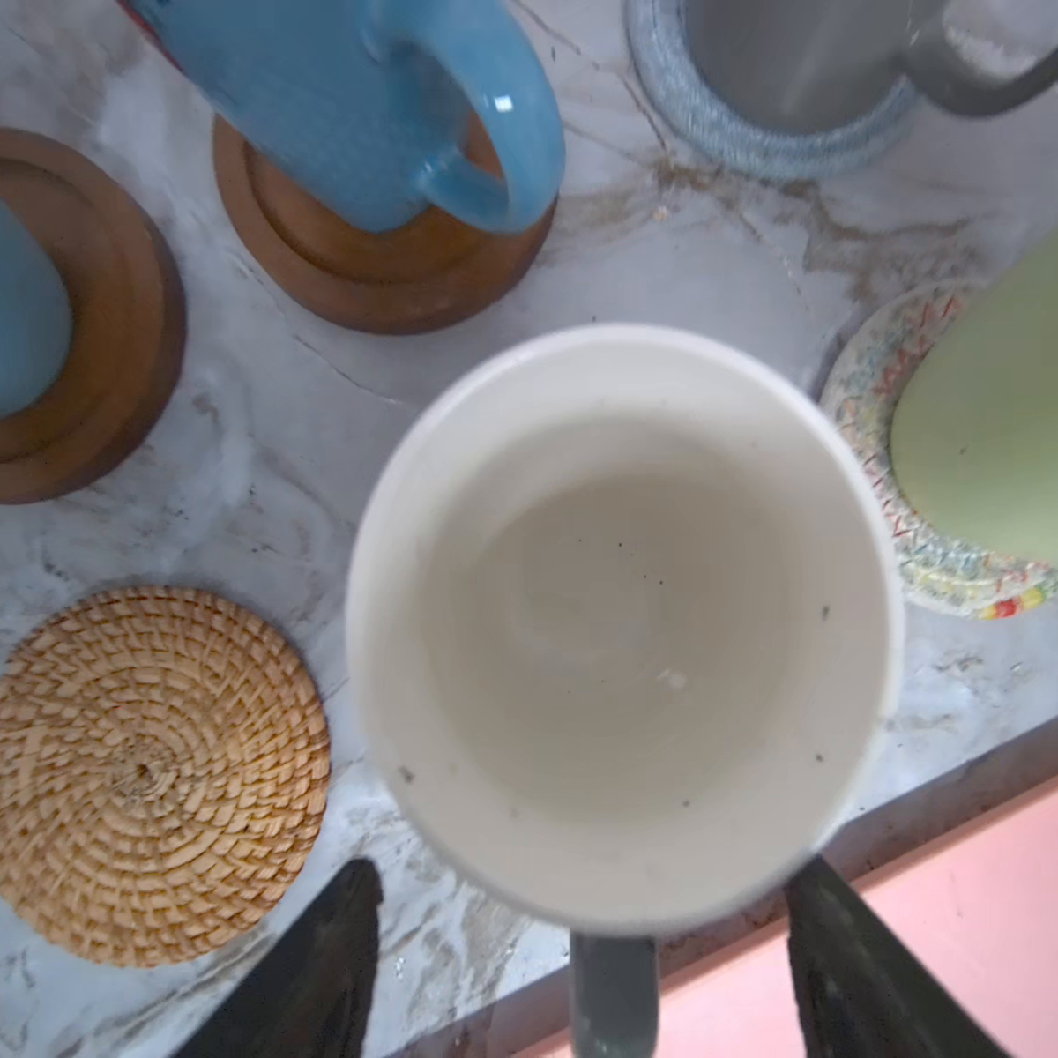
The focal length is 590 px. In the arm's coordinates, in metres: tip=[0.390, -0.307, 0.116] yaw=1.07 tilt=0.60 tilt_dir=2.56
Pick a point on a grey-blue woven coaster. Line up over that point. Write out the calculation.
Grey-blue woven coaster: at (751, 146)
Spot straight below the gripper: (564, 767)
Offset right in the picture ≈ 0.058 m
Offset up in the picture ≈ 0.180 m
Picture right, in the arm's axes = (cos(yaw), sin(yaw)) = (cos(1.07), sin(1.07)) = (0.480, 0.877)
Picture up, in the arm's axes = (-sin(yaw), cos(yaw)) = (-0.877, 0.480)
Move = offset right × picture right + offset up × picture up = 0.058 × (0.480, 0.877) + 0.180 × (-0.877, 0.480) = (-0.130, 0.137) m
Goal = tip + move = (0.390, -0.307) + (-0.130, 0.137) = (0.260, -0.170) m
Length of the move = √((-0.130)² + 0.137²) = 0.189 m
Lined up to begin with (within 0.02 m)? 0.189 ≥ 0.02, so no
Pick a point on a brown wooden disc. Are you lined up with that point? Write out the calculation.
Brown wooden disc: at (385, 257)
Spot straight below the gripper: (564, 767)
Offset right in the picture ≈ -0.054 m
Offset up in the picture ≈ 0.141 m
Picture right, in the arm's axes = (cos(yaw), sin(yaw)) = (cos(1.07), sin(1.07)) = (0.480, 0.877)
Picture up, in the arm's axes = (-sin(yaw), cos(yaw)) = (-0.877, 0.480)
Move = offset right × picture right + offset up × picture up = -0.054 × (0.480, 0.877) + 0.141 × (-0.877, 0.480) = (-0.150, 0.020) m
Goal = tip + move = (0.390, -0.307) + (-0.150, 0.020) = (0.240, -0.287) m
Length of the move = √((-0.150)² + 0.020²) = 0.151 m
Lined up (within 0.02 m)? 0.151 ≥ 0.02, so no
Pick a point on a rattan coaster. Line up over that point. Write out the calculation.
Rattan coaster: at (147, 778)
Spot straight below the gripper: (564, 767)
Offset right in the picture ≈ -0.119 m
Offset up in the picture ≈ 0.000 m
Picture right, in the arm's axes = (cos(yaw), sin(yaw)) = (cos(1.07), sin(1.07)) = (0.480, 0.877)
Picture up, in the arm's axes = (-sin(yaw), cos(yaw)) = (-0.877, 0.480)
Move = offset right × picture right + offset up × picture up = -0.119 × (0.480, 0.877) + 0.000 × (-0.877, 0.480) = (-0.057, -0.104) m
Goal = tip + move = (0.390, -0.307) + (-0.057, -0.104) = (0.333, -0.411) m
Length of the move = √((-0.057)² + (-0.104)²) = 0.119 m
Lined up to begin with (within 0.02 m)? 0.119 ≥ 0.02, so no
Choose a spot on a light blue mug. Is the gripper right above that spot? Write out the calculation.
Light blue mug: at (331, 100)
Spot straight below the gripper: (564, 767)
Offset right in the picture ≈ -0.048 m
Offset up in the picture ≈ 0.134 m
Picture right, in the arm's axes = (cos(yaw), sin(yaw)) = (cos(1.07), sin(1.07)) = (0.480, 0.877)
Picture up, in the arm's axes = (-sin(yaw), cos(yaw)) = (-0.877, 0.480)
Move = offset right × picture right + offset up × picture up = -0.048 × (0.480, 0.877) + 0.134 × (-0.877, 0.480) = (-0.141, 0.022) m
Goal = tip + move = (0.390, -0.307) + (-0.141, 0.022) = (0.249, -0.285) m
Length of the move = √((-0.141)² + 0.022²) = 0.143 m
Lined up (within 0.02 m)? 0.143 ≥ 0.02, so no
